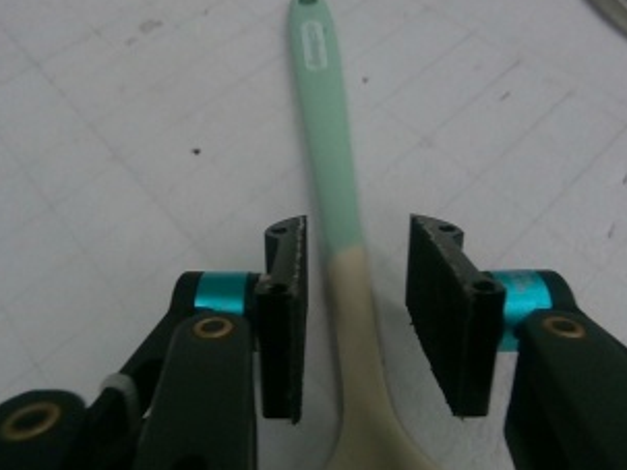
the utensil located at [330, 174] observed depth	12.9 centimeters
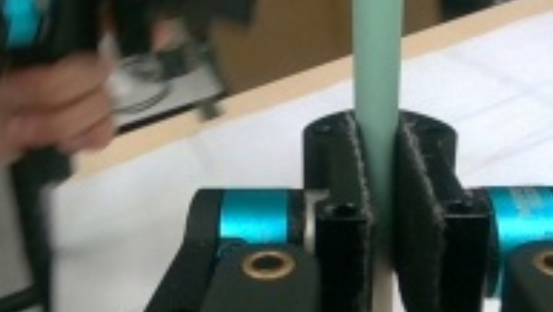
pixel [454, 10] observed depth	236.7 centimeters
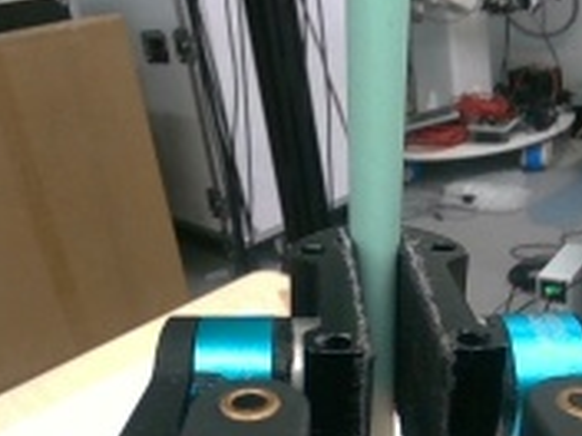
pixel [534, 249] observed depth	222.1 centimeters
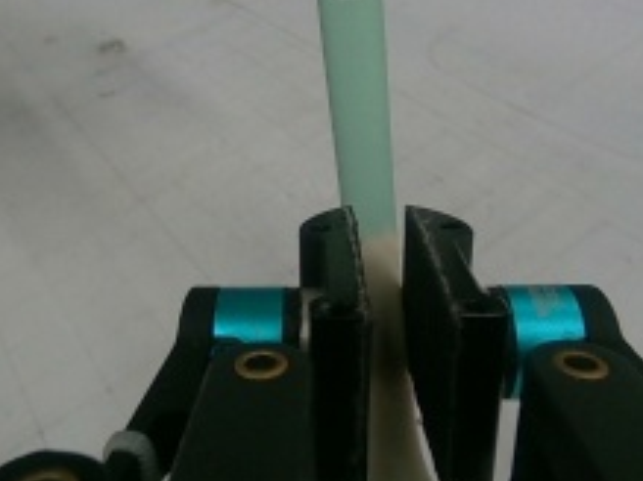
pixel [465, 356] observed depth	7.5 centimeters
